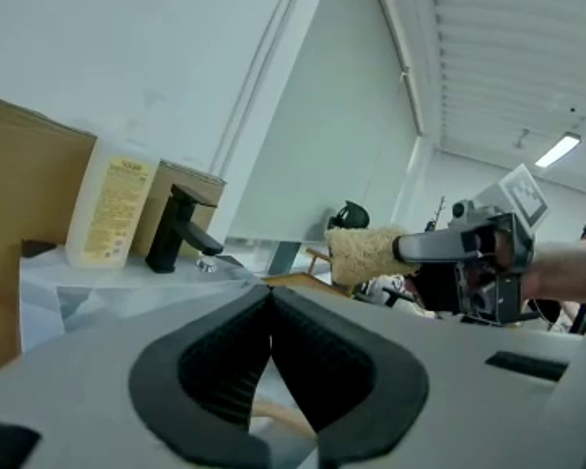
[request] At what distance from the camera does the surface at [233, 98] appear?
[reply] 54.7 cm
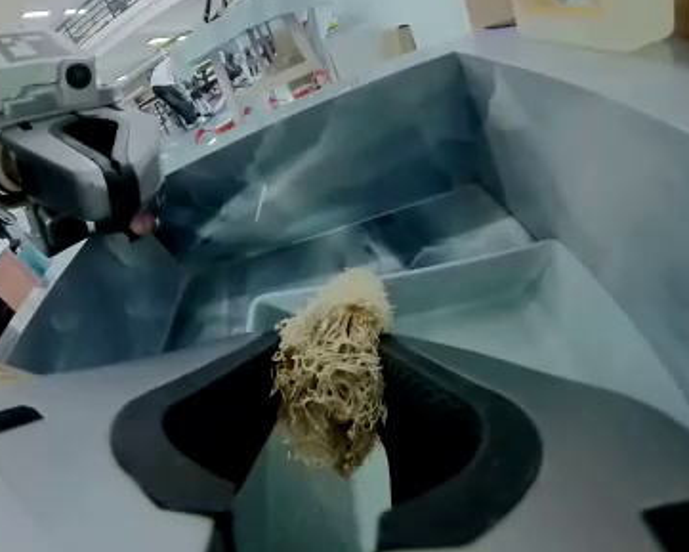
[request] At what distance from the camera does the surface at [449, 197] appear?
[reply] 27.1 cm
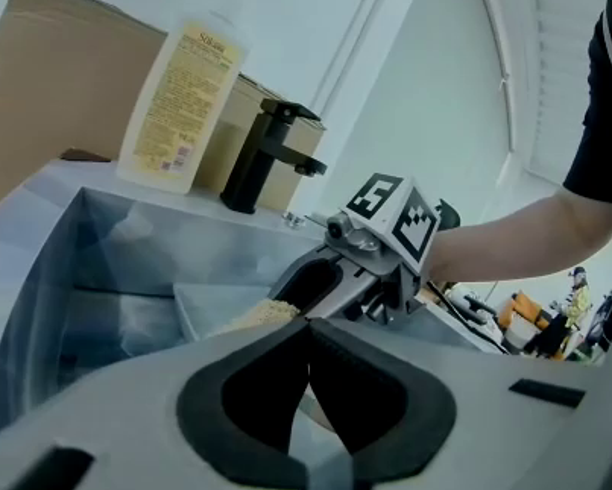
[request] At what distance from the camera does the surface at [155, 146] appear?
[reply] 21.9 cm
